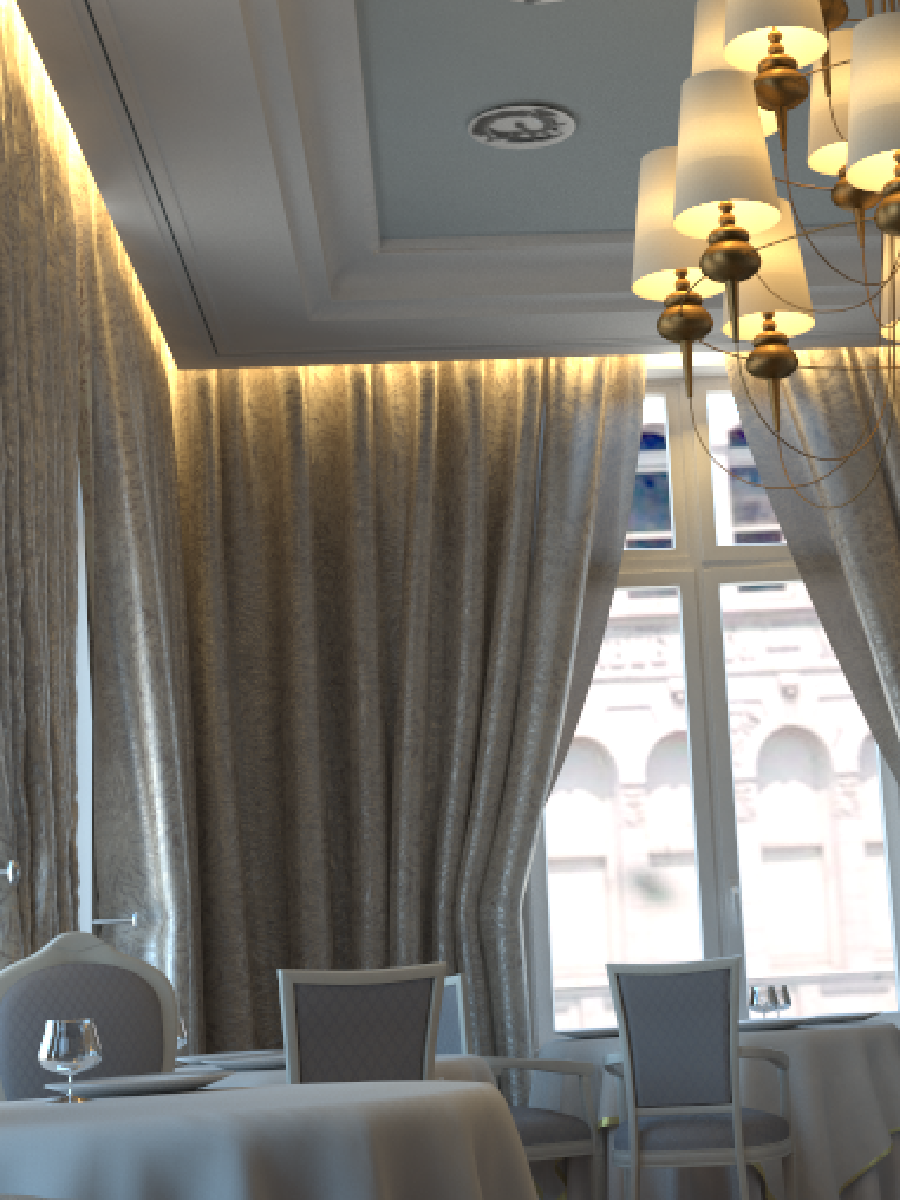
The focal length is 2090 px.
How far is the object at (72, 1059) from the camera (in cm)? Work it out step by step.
Edge pixels: (69, 1018), (69, 1104)
Real size ≈ 17.9 cm
Size in the image = 1104 - 1018 = 86 px
Distance = focal length × real size / size in the image = 2090 × 17.9 / 86 = 435.0 cm
